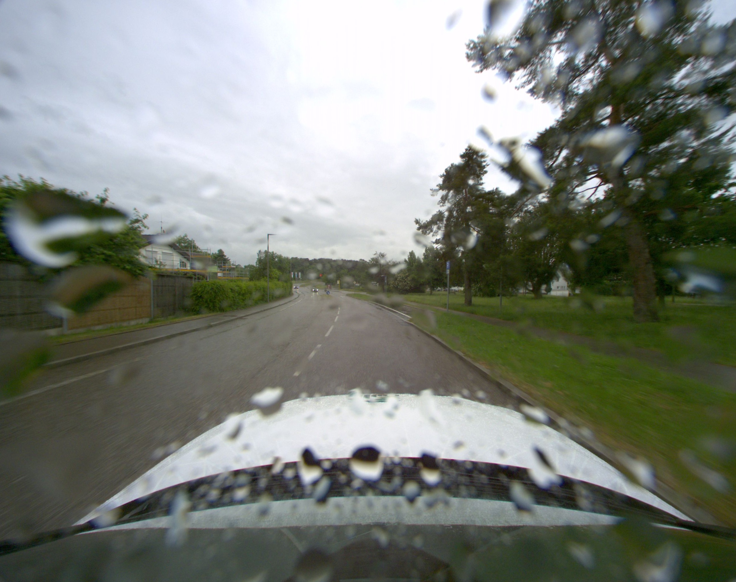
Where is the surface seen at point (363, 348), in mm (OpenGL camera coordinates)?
(-267, -1535, -7240)

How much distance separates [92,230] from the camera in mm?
10129

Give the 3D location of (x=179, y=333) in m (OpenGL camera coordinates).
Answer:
(-7.27, -1.64, -10.33)

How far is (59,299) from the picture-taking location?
9.41 metres

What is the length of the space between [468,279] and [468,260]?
31.3 ft

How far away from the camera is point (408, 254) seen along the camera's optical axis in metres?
61.6

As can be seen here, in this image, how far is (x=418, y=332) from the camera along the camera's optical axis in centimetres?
1005

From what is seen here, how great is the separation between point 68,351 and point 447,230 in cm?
2229

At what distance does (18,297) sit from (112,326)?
395 centimetres

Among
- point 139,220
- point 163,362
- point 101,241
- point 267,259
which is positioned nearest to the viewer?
point 163,362

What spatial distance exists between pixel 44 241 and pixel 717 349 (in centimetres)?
1939

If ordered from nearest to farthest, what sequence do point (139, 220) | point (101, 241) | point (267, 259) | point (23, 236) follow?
point (23, 236) < point (101, 241) < point (139, 220) < point (267, 259)

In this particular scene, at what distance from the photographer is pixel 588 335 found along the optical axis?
352 inches

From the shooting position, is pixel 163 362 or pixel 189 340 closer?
pixel 163 362

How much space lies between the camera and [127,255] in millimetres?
11542

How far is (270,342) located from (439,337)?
517 cm

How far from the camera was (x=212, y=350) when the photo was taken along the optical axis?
7.48 m

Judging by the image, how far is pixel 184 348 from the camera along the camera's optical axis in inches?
310

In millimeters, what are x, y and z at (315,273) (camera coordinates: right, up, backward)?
(-9643, 2656, -46124)

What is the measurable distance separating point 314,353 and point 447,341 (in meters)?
3.53

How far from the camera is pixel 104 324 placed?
11440 millimetres

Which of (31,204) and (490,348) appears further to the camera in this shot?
(31,204)
